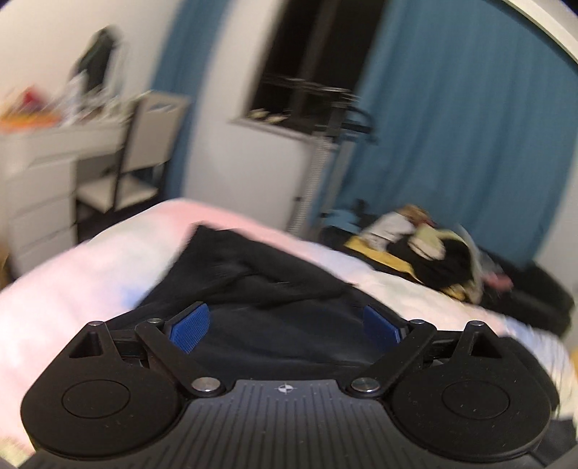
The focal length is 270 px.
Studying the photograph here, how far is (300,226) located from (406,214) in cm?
61.0

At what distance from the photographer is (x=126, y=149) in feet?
3.002

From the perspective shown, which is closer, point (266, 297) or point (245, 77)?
point (266, 297)

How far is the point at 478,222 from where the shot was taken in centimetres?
146.1

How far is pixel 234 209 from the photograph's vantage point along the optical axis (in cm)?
185.9

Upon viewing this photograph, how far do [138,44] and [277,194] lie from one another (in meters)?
1.433

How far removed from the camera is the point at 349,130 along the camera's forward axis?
1.212 meters

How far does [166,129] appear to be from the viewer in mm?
1086

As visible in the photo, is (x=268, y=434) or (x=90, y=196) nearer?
(x=268, y=434)

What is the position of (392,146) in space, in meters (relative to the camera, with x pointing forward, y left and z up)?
(1.439, -0.626, 0.566)

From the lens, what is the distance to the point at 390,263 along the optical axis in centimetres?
118.1

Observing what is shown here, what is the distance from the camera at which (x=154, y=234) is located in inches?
20.60

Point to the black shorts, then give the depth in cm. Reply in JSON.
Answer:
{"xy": [259, 274], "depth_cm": 46.3}

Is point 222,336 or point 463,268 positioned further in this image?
point 463,268

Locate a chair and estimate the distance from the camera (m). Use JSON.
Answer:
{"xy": [143, 147], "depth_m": 1.011}

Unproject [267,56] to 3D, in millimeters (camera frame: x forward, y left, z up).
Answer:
(1504, 123, 1249)

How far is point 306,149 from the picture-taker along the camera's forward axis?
162.3 cm

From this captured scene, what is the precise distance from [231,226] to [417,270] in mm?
920

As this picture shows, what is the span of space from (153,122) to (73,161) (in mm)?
412

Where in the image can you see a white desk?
(46, 158)

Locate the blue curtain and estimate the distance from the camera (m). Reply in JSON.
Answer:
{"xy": [463, 126], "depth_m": 1.277}
